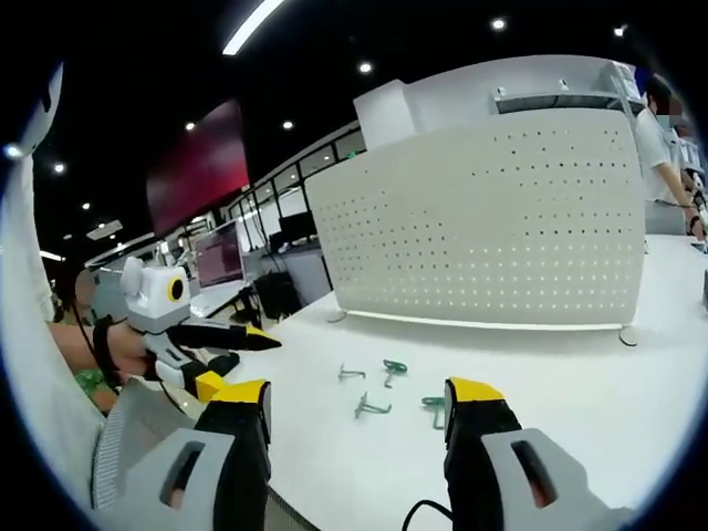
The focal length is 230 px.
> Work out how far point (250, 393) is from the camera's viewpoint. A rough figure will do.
roughly 9 cm
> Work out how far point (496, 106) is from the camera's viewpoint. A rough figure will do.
roughly 137 cm
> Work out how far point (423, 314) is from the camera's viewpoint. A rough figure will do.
roughly 48 cm
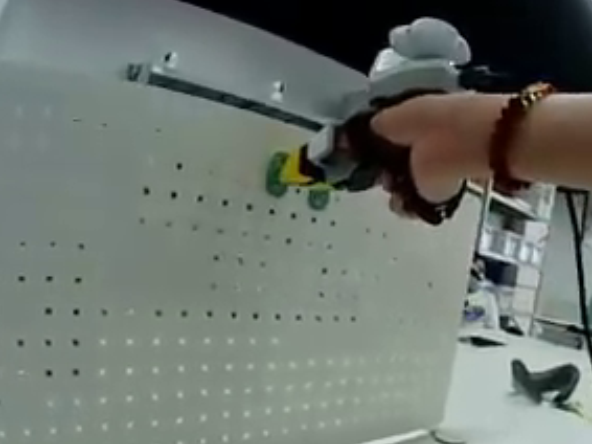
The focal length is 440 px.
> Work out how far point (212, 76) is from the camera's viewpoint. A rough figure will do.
roughly 292 cm
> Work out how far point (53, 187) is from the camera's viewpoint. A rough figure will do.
roughly 33 cm
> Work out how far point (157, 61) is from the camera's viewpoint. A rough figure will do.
roughly 213 cm
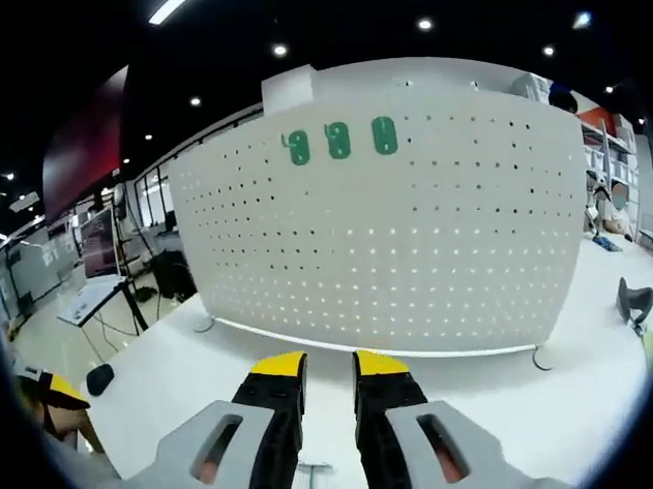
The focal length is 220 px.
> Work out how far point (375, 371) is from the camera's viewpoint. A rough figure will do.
roughly 8 cm
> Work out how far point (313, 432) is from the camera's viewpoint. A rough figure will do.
roughly 19 cm
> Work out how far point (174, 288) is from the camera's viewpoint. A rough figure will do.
roughly 204 cm
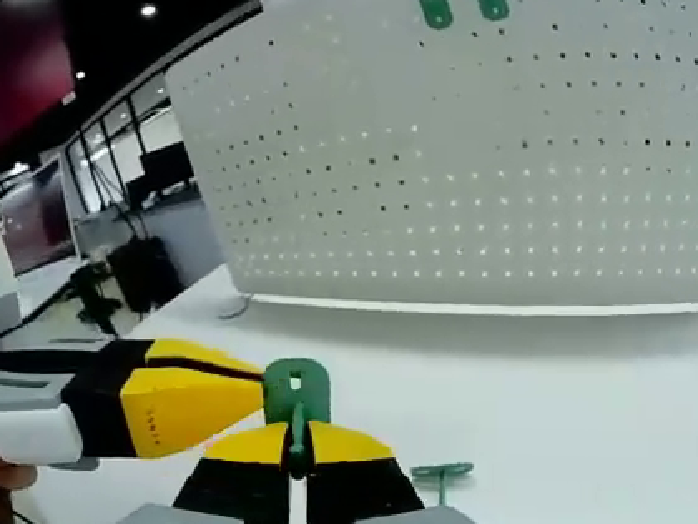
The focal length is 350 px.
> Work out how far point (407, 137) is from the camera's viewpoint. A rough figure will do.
roughly 32 cm
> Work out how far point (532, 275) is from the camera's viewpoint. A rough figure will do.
roughly 33 cm
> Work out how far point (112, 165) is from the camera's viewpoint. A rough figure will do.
roughly 479 cm
